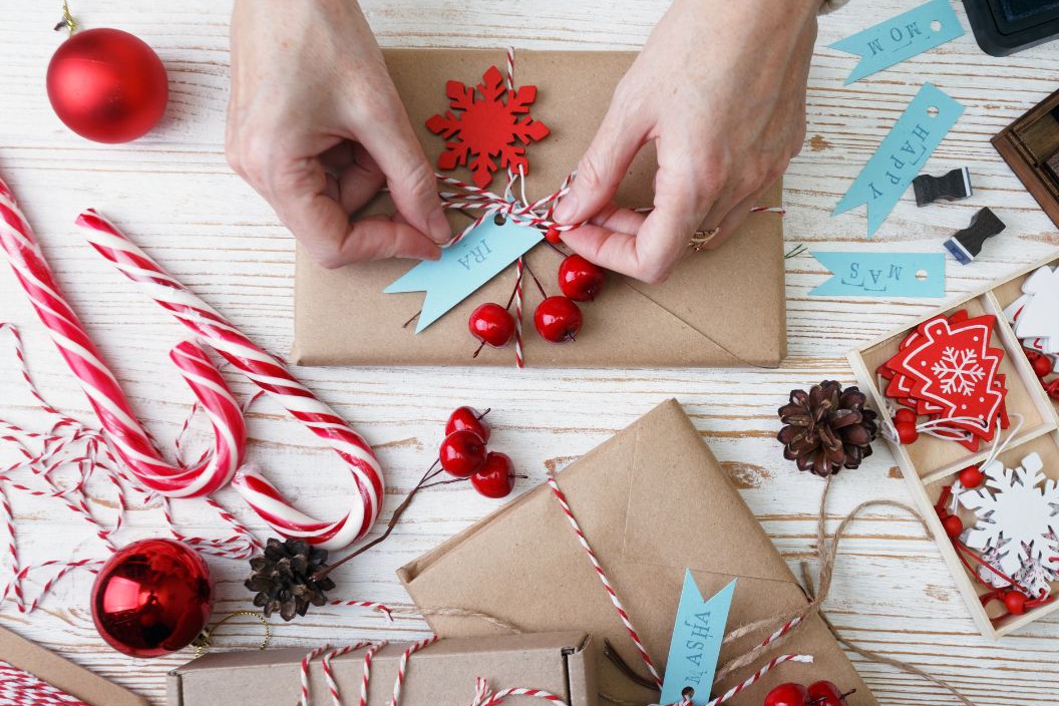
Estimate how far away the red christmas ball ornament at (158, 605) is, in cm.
57.2
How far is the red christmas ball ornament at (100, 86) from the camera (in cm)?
57.9
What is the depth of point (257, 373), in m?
0.595
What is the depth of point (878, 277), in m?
0.611
